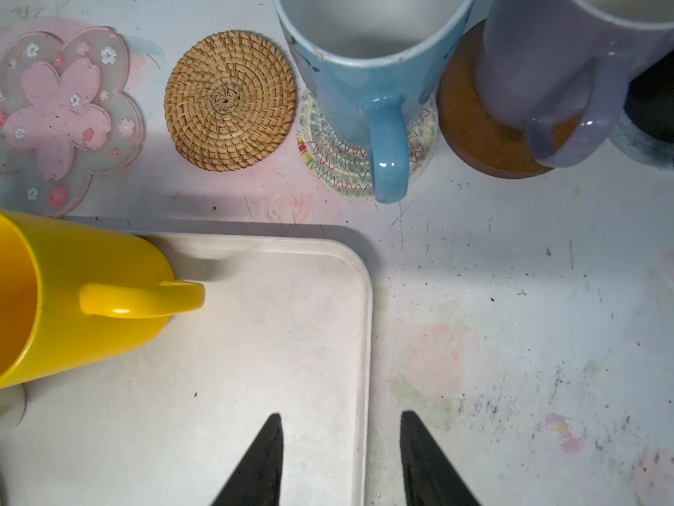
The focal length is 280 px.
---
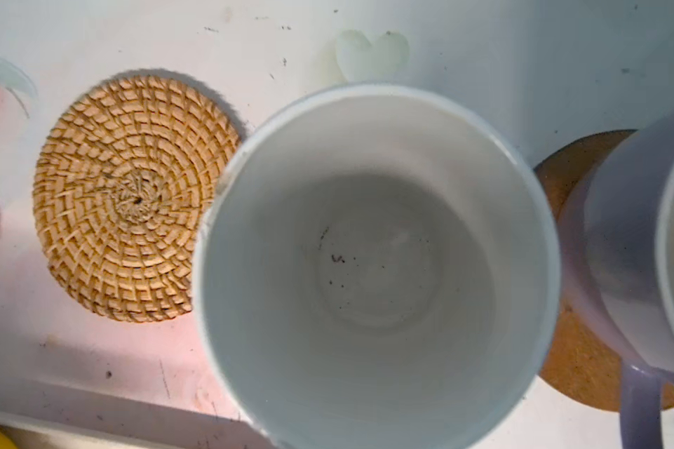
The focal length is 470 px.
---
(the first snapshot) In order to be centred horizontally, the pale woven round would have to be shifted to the right.
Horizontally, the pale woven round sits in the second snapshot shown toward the left.
